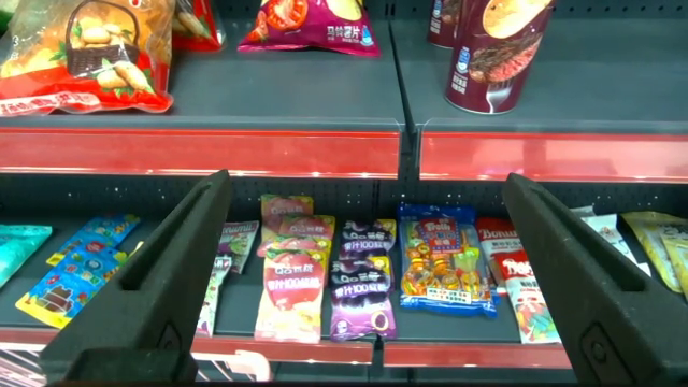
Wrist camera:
The surface at (94, 316) nearer to the lens than the surface at (388, 65)? Answer yes or no. yes
please estimate depth for the surface at (47, 286)
No need to be exact. Don't use digits. sixty-seven centimetres
Which of the two, the surface at (669, 114) or the surface at (603, 319), is further from the camera? the surface at (669, 114)
How far does the surface at (388, 65) sit from the surface at (47, 286)? No need to be exact. Don't use digits. seventy-three centimetres
How far do you reckon the surface at (498, 169) is from the surface at (458, 300)? No need to be exact. Don't use digits. thirty-six centimetres
